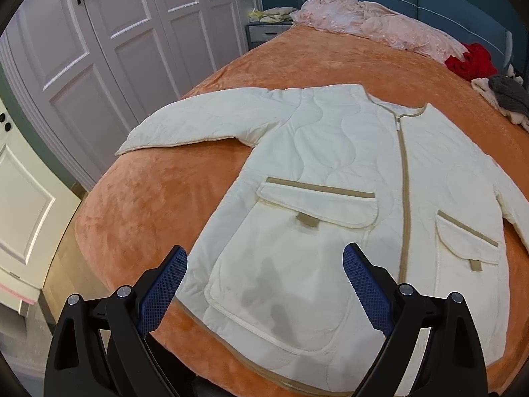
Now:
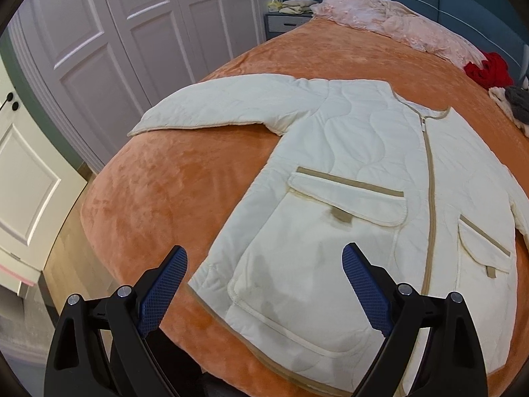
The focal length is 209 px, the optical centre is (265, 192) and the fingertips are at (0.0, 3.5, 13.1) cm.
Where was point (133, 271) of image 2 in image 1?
[124, 281]
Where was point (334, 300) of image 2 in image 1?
[303, 301]
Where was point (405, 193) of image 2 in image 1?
[376, 193]
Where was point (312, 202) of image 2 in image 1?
[280, 209]
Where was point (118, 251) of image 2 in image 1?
[110, 263]
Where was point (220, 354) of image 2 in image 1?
[203, 354]
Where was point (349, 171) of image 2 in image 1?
[317, 177]
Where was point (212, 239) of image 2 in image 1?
[191, 248]
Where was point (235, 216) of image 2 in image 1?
[209, 227]
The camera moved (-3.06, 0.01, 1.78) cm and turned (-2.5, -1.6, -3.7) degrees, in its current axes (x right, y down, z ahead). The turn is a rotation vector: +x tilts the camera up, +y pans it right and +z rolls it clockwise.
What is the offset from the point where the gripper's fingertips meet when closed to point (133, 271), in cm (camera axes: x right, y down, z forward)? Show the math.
In image 1: (124, 281)
Lens distortion: too large to triangulate
Estimated depth ≈ 22.2 cm
Right of the camera ≈ -17.6 cm
Down from the camera ≈ 10.6 cm
From the fingertips = (right, down, depth) - fingertips = (-17.6, 10.6, 22.2) - (0.0, 3.5, 13.1) = (-17.6, 7.1, 9.1) cm
Between the fingers? no
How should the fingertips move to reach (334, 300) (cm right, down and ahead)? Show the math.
In image 1: (303, 301)
Lens distortion: too large to triangulate
Estimated depth ≈ 17.5 cm
Right of the camera ≈ 6.7 cm
Down from the camera ≈ 10.5 cm
From the fingertips = (right, down, depth) - fingertips = (6.7, 10.5, 17.5) - (0.0, 3.5, 13.1) = (6.7, 7.0, 4.4) cm
Between the fingers? no
